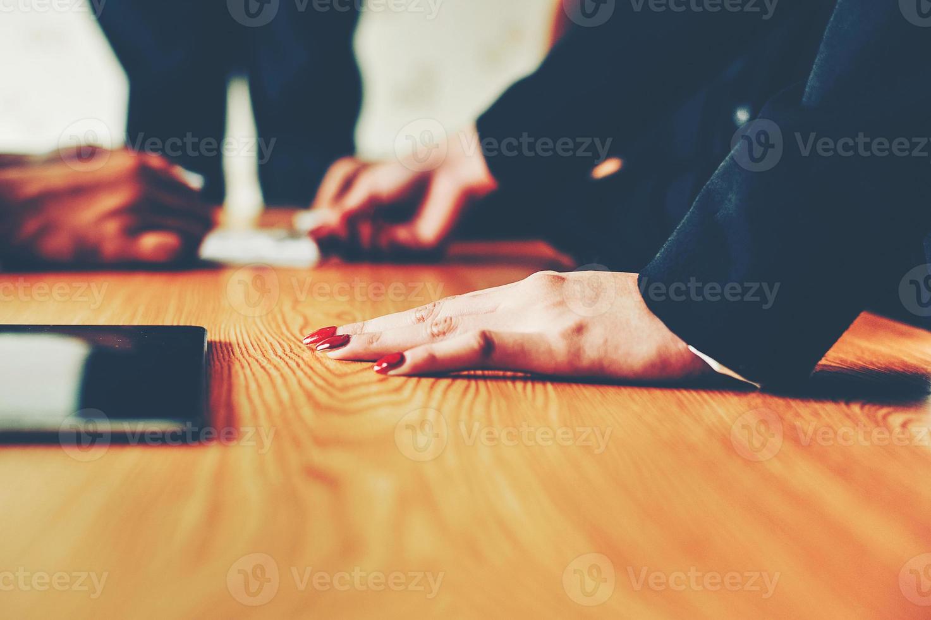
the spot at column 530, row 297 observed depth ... 39.2 centimeters
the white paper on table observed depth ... 65.3 centimeters
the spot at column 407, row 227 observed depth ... 66.6 centimeters
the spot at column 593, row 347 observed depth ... 36.2 centimeters
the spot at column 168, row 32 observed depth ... 82.4 centimeters
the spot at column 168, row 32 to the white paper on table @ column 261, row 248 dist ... 30.6 centimeters
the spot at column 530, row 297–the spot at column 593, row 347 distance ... 4.4 centimeters
